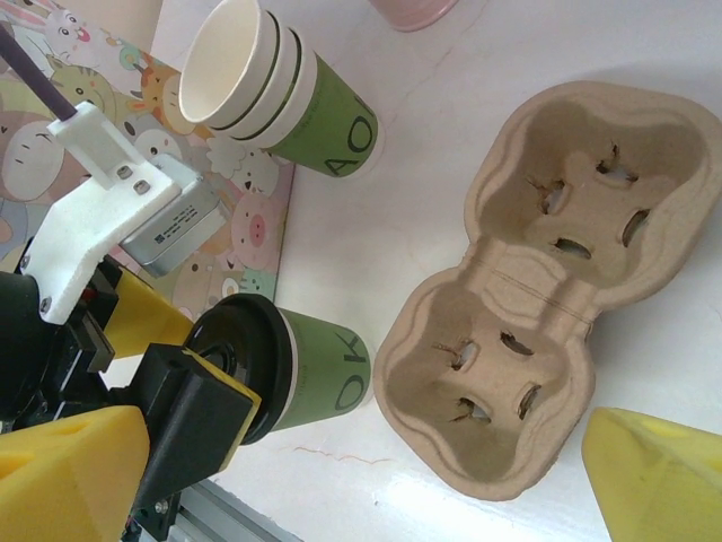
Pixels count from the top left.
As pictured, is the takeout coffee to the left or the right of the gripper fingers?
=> Left.
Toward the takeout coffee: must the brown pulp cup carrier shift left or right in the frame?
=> Left.
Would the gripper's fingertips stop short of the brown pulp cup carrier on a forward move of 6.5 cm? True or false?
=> True.
